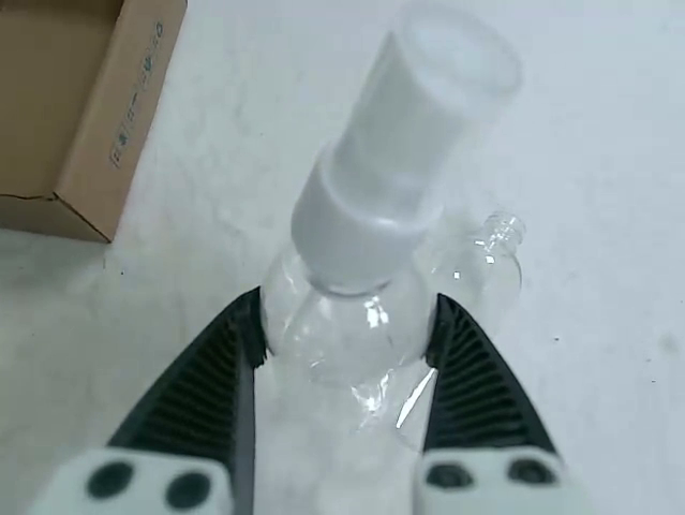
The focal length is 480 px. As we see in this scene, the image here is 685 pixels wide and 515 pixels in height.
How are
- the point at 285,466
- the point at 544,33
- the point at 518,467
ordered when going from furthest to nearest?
the point at 544,33, the point at 285,466, the point at 518,467

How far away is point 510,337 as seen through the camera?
0.717 ft

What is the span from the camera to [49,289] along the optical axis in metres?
0.21

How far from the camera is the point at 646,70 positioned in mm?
272

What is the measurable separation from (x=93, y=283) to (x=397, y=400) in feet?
0.47

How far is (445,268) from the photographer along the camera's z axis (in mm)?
229

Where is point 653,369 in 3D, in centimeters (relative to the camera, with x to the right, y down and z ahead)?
(14.1, 5.1, 21.7)

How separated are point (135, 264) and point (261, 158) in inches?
3.01

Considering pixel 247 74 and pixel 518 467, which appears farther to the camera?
pixel 247 74

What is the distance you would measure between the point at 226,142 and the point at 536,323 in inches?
6.76

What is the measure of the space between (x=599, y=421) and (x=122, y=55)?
258 millimetres

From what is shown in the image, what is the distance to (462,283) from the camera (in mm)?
227

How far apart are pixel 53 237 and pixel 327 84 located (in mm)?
151

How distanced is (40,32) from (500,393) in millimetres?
282

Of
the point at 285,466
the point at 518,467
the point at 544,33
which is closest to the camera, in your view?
the point at 518,467

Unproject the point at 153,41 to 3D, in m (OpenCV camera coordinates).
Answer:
(-0.089, -0.102, 0.232)

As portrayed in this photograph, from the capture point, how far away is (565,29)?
275mm

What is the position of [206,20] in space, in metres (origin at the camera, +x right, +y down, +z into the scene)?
(-0.072, -0.126, 0.260)

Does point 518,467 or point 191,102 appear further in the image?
point 191,102

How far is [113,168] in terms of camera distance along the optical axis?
213 millimetres

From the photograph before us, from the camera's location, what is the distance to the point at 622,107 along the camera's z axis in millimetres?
262

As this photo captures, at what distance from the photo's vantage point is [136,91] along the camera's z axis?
22.2 cm

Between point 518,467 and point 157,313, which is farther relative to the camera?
point 157,313
